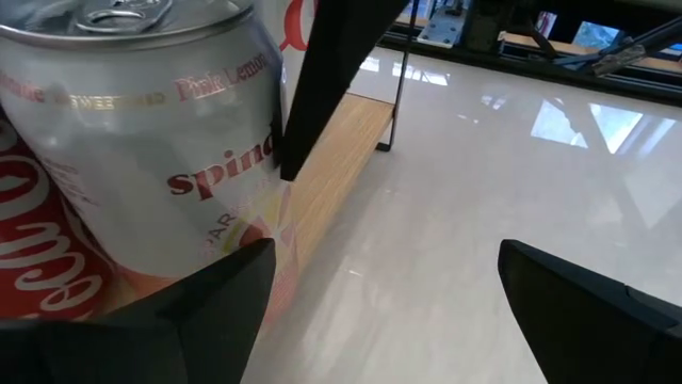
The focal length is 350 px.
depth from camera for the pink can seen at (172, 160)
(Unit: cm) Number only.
7.4
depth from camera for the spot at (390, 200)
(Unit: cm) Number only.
27.9
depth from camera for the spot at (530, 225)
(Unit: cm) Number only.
26.6
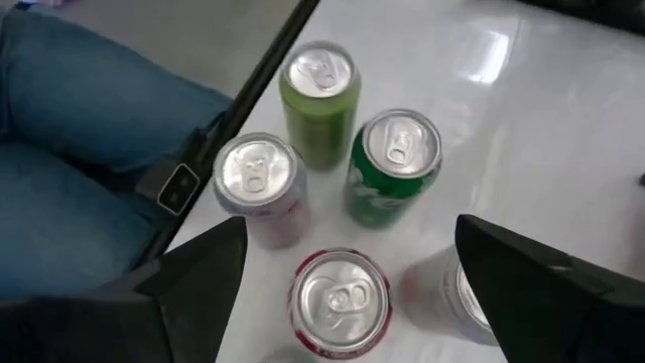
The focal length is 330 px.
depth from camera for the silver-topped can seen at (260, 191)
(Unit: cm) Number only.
21.3
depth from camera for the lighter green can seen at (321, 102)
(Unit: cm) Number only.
24.6
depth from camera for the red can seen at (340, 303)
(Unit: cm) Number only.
18.8
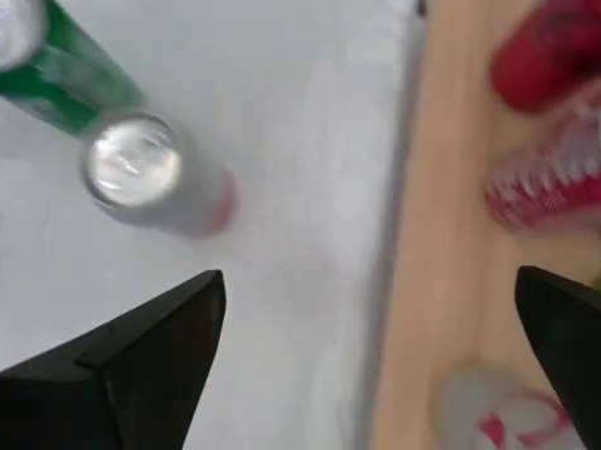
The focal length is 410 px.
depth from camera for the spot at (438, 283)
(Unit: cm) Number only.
29.1
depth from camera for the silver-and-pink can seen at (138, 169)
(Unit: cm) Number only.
22.2
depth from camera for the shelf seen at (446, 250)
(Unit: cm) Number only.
29.4
